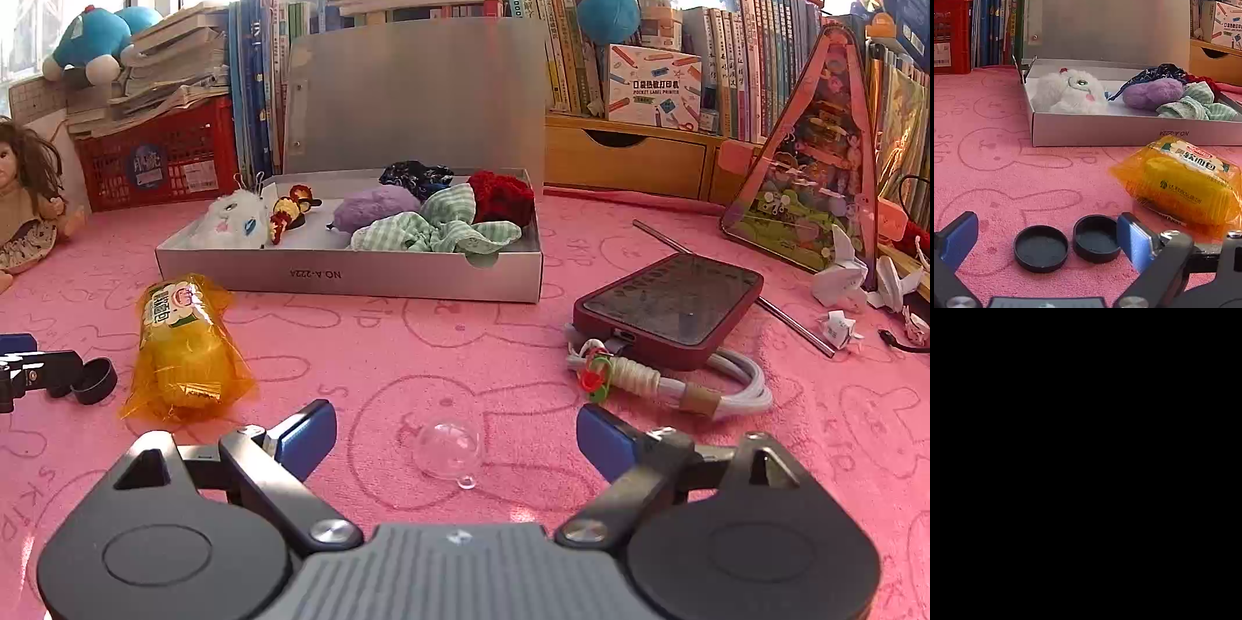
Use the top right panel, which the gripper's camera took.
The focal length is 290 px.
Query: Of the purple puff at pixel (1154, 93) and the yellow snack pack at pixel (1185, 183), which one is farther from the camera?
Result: the purple puff
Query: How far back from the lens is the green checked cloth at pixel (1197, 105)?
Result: 32.6 centimeters
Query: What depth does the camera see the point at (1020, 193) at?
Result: 21.6 centimeters
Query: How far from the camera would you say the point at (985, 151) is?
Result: 25.8 centimeters
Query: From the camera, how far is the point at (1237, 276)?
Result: 6.8 centimeters
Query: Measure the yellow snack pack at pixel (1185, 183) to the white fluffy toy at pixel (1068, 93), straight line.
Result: 15.6 centimeters
